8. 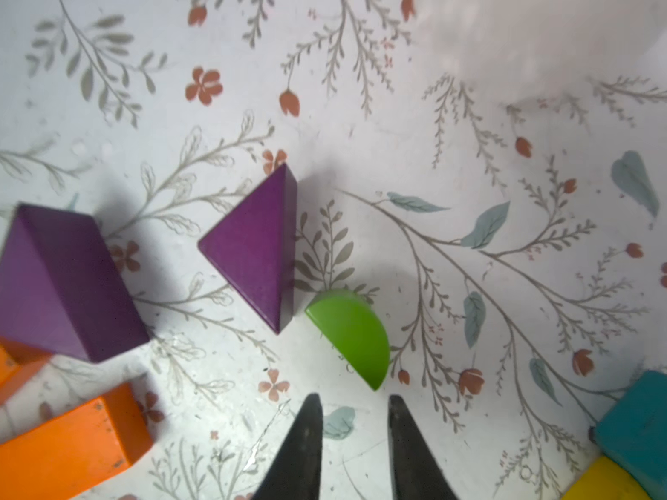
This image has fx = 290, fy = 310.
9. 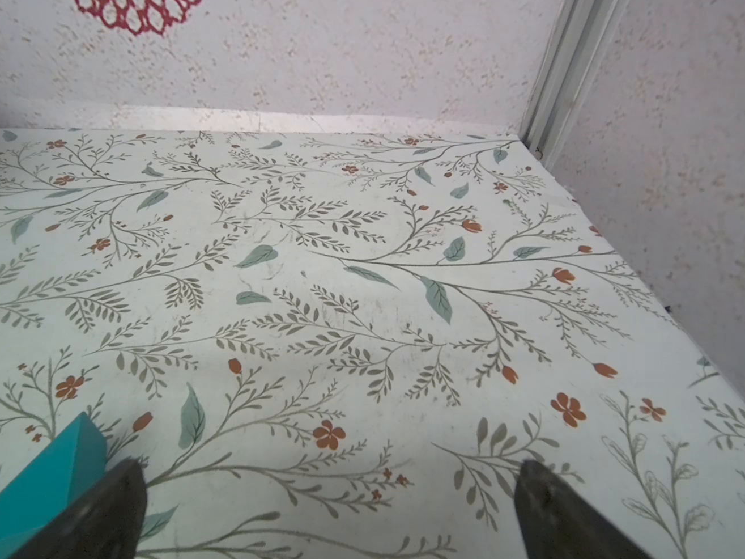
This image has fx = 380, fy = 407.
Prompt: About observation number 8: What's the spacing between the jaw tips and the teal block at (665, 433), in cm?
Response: 12.4 centimeters

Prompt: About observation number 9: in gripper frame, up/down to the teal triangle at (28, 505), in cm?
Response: down 4.5 centimeters

